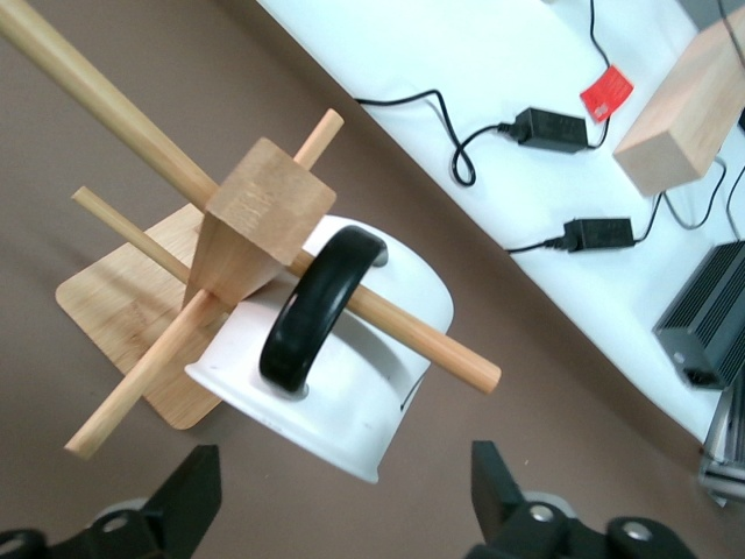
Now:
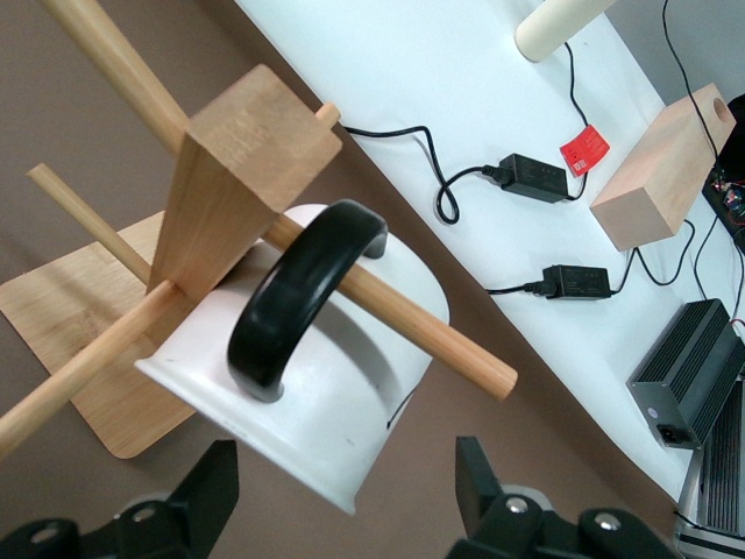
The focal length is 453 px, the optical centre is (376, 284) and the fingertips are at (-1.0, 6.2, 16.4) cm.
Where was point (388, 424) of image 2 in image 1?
[401, 407]
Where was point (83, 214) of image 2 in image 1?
[122, 227]
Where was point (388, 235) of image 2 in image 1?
[389, 248]
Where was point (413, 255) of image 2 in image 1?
[415, 255]
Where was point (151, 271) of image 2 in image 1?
[189, 282]
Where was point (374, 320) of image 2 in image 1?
[378, 331]
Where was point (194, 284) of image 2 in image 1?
[227, 294]
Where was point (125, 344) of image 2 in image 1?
[175, 349]
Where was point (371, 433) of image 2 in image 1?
[386, 416]
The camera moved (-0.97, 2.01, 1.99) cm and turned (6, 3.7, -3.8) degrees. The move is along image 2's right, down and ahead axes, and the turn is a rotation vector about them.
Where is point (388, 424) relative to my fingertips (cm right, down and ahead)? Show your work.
Match in image 1: (401, 407)
Lens distortion: small
Without the rotation = (401, 407) rotated by (-6, -3.7, 3.8) degrees = (362, 460)
Disparity in y = 460 - 424 = 36 px
Pixels from centre = 460 - 284 = 176 px
Depth = (focal length * move down - pixels from centre * move ahead) / disparity = (453 * 2.01 - 176 * 1.99) / 36 = (910.53 - 350.24) / 36 = 560.29 / 36 = 15.6 cm
Right of the camera = (x - centre x) * depth / focal length = (388 - 376) * 15.6 / 453 = 0.4 cm
Down from the camera = (y - centre y) * depth / focal length = (424 - 284) * 15.6 / 453 = 4.8 cm
Offset = (right, down, depth) - fingertips = (0.4, 4.8, 15.6) - (-1.0, 6.2, 16.4) = (1.4, -1.4, -0.8) cm
Between the fingers? maybe
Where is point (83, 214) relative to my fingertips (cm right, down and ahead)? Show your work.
Match in image 1: (122, 227)
Lens distortion: small
Without the rotation = (122, 227) rotated by (-6, -3.7, 3.8) degrees = (88, 255)
Disparity in y = 255 - 214 = 41 px
Pixels from centre = 255 - 284 = -29 px
Depth = (focal length * move down - pixels from centre * move ahead) / disparity = (453 * 2.01 - (-29) * 1.99) / 41 = (910.53 - (-57.71)) / 41 = 968.24 / 41 = 23.6 cm
Right of the camera: about -15.5 cm
Down from the camera: about -3.7 cm
Offset = (right, down, depth) - fingertips = (-15.5, -3.7, 23.6) - (-1.0, 6.2, 16.4) = (-14.5, -9.9, 7.2) cm
Between the fingers? no
